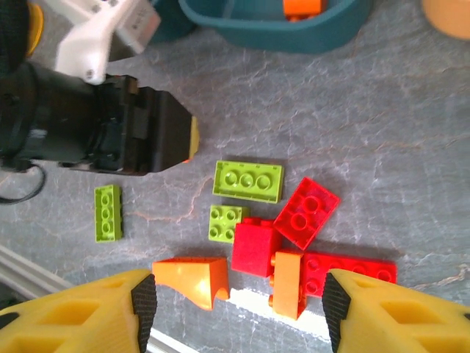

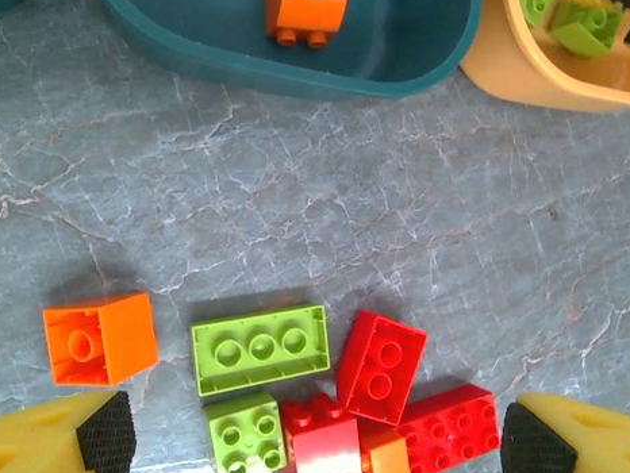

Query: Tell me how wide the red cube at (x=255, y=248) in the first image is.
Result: About 0.035m across.
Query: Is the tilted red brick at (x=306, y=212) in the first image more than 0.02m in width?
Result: yes
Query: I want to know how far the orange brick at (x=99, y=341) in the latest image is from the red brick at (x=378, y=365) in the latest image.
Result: The distance is about 0.130m.
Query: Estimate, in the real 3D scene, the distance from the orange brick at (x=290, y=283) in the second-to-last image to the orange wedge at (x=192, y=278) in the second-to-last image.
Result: Somewhere around 0.087m.
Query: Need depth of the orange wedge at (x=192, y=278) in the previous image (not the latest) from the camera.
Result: Estimated at 0.248m.
